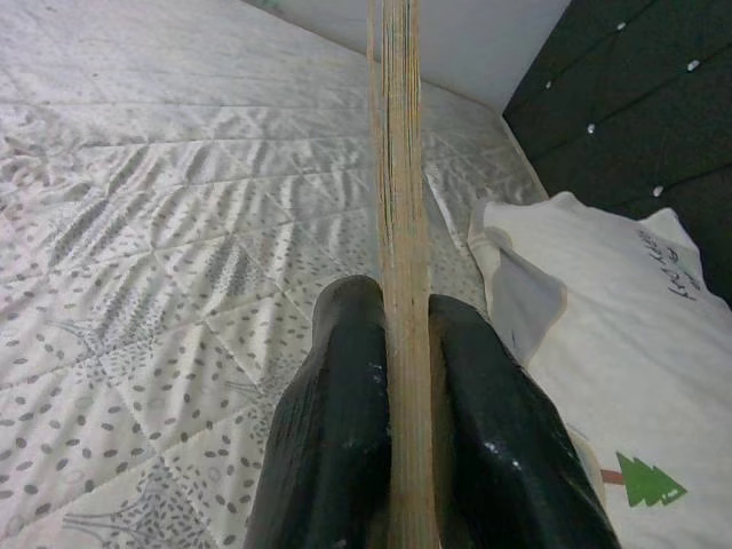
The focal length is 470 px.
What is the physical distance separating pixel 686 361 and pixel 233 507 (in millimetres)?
444

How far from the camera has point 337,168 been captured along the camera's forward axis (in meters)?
0.785

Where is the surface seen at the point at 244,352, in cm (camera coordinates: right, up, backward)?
(-12.0, -7.8, -45.4)

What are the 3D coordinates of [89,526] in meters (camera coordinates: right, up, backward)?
(-0.185, -0.169, -0.311)

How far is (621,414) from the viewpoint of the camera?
1.417 ft

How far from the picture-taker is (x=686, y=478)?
15.24 inches

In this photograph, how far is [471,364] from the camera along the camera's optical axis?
6.7 cm

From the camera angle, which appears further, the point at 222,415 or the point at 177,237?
the point at 177,237

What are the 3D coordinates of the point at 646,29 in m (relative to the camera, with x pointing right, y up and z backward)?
(0.564, 0.491, -0.930)

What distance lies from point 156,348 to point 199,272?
10.8cm

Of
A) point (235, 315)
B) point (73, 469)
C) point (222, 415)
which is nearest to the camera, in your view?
point (73, 469)

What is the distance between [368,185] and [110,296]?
459 mm

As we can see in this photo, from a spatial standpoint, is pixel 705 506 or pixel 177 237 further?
pixel 177 237

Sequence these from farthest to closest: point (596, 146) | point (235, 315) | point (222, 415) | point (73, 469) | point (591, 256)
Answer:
point (596, 146)
point (591, 256)
point (235, 315)
point (222, 415)
point (73, 469)

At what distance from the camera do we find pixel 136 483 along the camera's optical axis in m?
0.338

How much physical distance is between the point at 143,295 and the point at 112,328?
0.048 meters

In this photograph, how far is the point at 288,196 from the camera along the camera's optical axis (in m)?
0.672

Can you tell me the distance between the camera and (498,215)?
72.7 centimetres

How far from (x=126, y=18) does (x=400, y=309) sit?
40.45 inches

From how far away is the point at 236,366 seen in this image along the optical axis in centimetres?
44.0

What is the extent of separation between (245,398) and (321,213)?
1.075ft

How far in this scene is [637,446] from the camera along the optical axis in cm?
40.9

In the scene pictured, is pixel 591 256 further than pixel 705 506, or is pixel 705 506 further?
pixel 591 256
